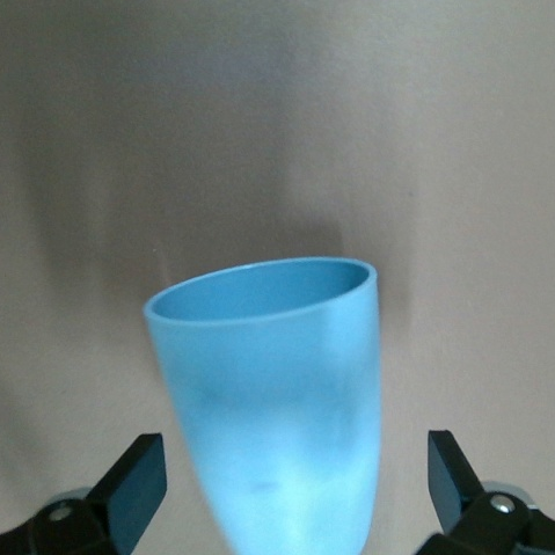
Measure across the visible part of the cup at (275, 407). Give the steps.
Physical size ≈ 7.1 cm
Opposite edges: (175, 410), (378, 404)
Apparent size = sqrt((378 - 175)^2 + (410 - 404)^2) = 203 px
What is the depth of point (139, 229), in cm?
18.1
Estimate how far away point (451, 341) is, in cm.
20.5
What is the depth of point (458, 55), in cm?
18.8
